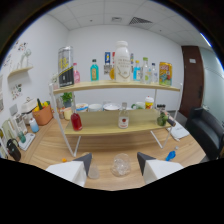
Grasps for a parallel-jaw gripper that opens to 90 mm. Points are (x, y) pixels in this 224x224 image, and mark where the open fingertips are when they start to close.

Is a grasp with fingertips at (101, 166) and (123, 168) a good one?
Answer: No

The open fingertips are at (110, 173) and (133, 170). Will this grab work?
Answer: No

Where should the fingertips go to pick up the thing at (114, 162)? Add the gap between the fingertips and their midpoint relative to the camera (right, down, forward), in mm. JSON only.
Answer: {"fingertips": [[110, 164], [133, 166]], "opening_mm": 90, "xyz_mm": [38, 210, 299]}

